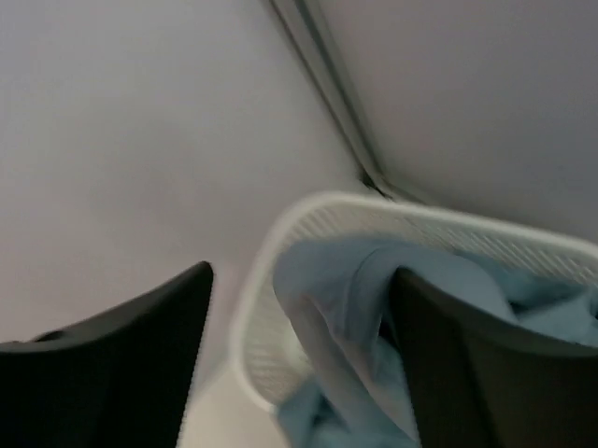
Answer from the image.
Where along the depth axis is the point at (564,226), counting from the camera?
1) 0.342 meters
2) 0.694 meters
1) 0.342 meters
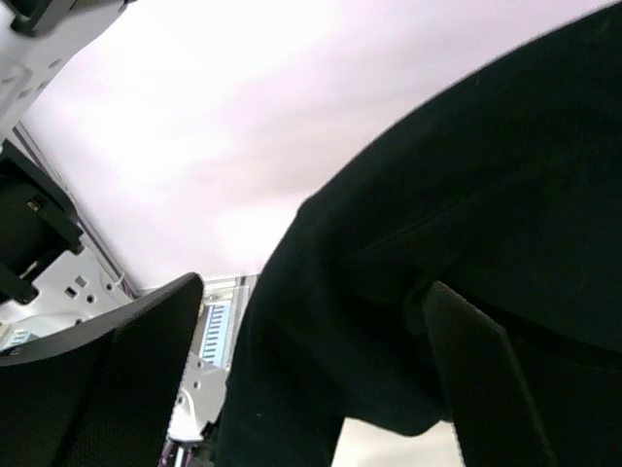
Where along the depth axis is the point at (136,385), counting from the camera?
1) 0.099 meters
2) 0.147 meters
1) 0.099 meters
